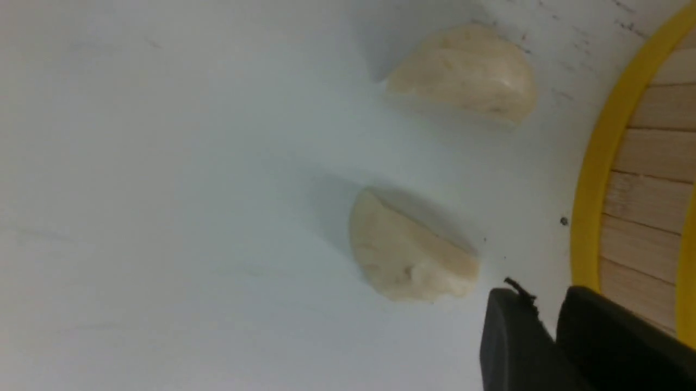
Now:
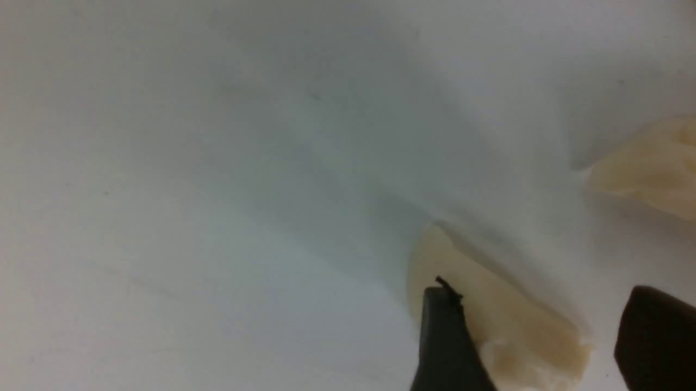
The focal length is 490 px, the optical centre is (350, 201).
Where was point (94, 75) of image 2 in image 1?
out of view
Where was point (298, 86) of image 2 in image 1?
[139, 39]
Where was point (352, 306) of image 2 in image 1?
[223, 219]
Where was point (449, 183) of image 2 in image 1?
[284, 107]
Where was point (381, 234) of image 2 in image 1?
[236, 156]
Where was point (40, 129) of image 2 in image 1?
out of view
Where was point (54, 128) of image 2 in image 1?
out of view
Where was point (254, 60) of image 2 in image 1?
[94, 20]
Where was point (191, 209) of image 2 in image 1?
[62, 158]
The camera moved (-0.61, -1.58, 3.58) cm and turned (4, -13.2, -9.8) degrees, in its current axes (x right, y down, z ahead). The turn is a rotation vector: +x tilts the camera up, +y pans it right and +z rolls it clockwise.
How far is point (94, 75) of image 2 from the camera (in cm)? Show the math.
Match in image 1: out of view, so can't triangulate
Depth by eye ≈ 12.7 cm
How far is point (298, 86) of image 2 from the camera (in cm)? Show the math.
Match in image 1: (139, 39)
Lens distortion: small
With the camera's turn undone = (139, 39) rotated by (-4, 13.2, 9.8) degrees = (290, 63)
Shift in y = 63 - 86 = -23 px
Pixels from centre = 63 - 201 = -138 px
Depth = (focal length · move down - pixels from centre · move ahead) / shift = (490 · (-1.58) - (-138) · 3.58) / (-23) = (-774.2 - (-494.04)) / (-23) = -280.16 / (-23) = 12.2 cm
